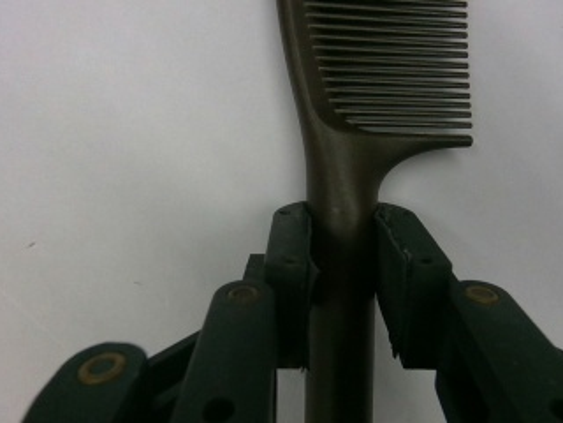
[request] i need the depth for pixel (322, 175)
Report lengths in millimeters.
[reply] 84 millimeters
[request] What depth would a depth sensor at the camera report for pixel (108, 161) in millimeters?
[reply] 110 millimeters
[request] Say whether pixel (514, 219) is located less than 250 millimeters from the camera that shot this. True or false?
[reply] True
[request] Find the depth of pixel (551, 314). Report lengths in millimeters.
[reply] 113 millimeters
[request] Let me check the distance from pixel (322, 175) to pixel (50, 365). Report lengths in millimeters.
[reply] 99 millimeters
